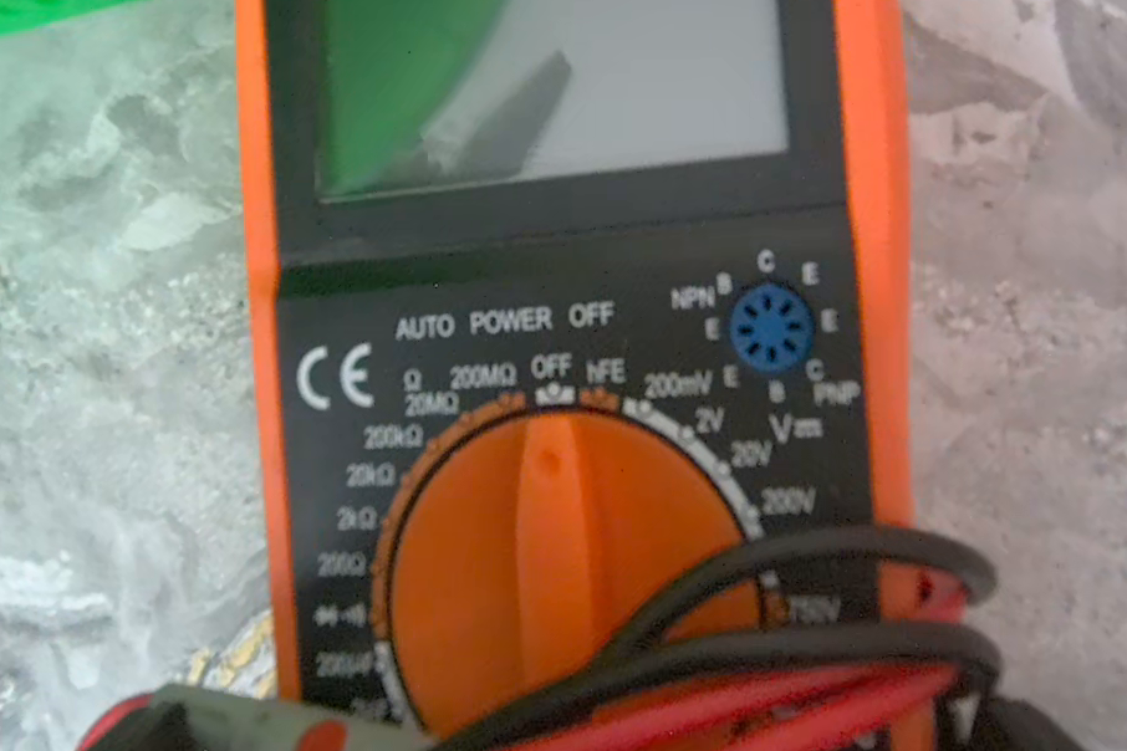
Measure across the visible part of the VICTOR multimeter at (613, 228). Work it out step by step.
Actual span ≈ 7.9 cm
Edges: (247, 252), (906, 210)
Span in the image = √((906 - 247)² + (252 - 210)²) = 660 px
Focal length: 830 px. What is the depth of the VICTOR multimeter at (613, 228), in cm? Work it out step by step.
Depth = focal length × actual span / span in the image = 830 × 7.9 / 660 = 9.9 cm
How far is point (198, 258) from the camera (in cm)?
14.7
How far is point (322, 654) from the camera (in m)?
0.101
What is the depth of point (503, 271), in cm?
9.9
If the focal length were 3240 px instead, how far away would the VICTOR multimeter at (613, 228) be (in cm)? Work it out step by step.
Depth = focal length × actual span / span in the image = 3240 × 7.9 / 660 = 38.8 cm
